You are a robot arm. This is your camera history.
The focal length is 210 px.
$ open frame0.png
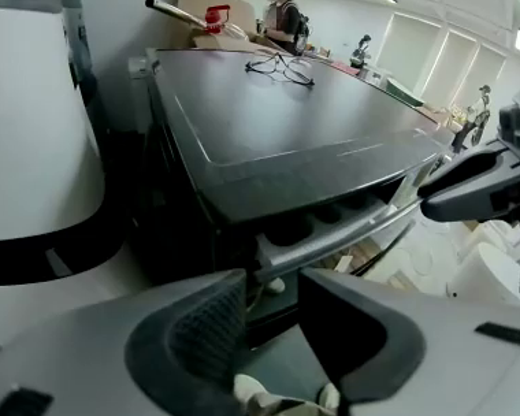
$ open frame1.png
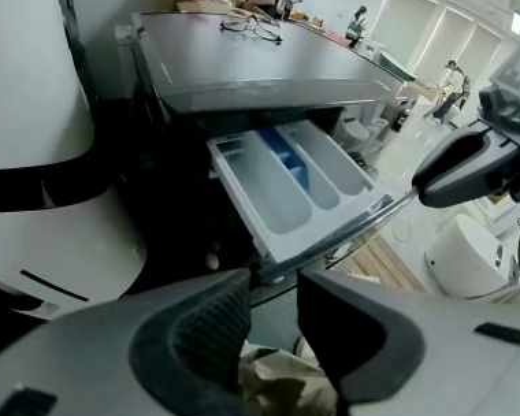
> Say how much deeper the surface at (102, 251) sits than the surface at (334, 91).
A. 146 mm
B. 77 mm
A
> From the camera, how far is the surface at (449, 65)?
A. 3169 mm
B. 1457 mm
A
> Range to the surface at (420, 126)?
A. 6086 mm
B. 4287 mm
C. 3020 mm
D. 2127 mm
C
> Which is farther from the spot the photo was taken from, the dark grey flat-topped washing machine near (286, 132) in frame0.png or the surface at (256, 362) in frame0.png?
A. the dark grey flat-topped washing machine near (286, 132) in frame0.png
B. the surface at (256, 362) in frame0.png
B
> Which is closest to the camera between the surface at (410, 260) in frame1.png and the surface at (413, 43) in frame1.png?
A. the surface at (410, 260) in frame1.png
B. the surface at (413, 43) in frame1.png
A
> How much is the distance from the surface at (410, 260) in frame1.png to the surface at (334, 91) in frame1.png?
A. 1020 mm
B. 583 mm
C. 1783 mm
C
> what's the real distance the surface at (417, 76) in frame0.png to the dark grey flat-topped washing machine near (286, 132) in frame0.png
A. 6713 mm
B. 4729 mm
A
